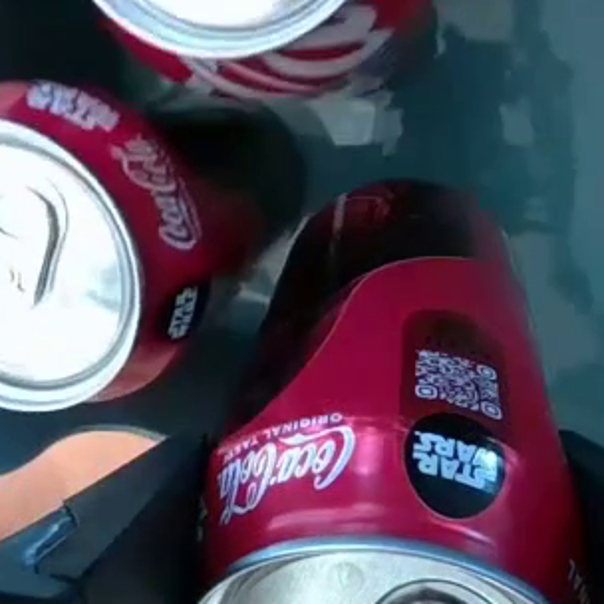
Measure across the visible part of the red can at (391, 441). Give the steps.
Actual span ≈ 4.6 cm
Edges: (223, 441), (559, 441)
Apparent span = 559 - 223 = 336 px
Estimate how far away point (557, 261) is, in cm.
21.6
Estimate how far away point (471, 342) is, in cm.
9.4
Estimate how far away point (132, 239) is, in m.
0.110
